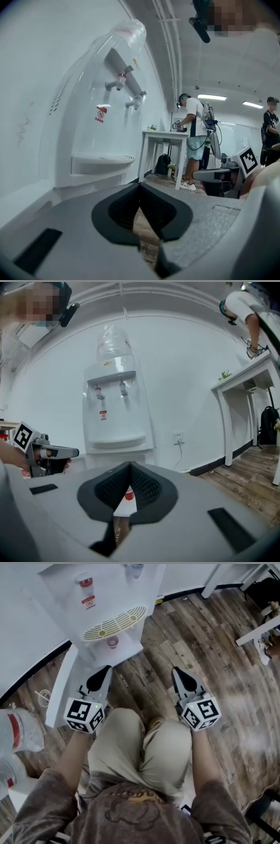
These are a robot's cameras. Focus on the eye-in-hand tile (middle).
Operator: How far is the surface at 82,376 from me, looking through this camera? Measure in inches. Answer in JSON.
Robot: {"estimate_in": 25.0}
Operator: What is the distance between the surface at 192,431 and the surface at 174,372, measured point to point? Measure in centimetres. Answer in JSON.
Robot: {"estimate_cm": 52.9}
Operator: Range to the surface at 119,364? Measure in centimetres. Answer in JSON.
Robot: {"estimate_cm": 34.0}
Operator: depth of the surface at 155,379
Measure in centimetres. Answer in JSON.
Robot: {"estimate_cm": 63.7}
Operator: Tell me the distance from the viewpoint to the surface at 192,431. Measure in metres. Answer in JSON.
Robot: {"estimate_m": 0.612}
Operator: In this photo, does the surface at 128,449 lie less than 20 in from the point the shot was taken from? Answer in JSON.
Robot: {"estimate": true}
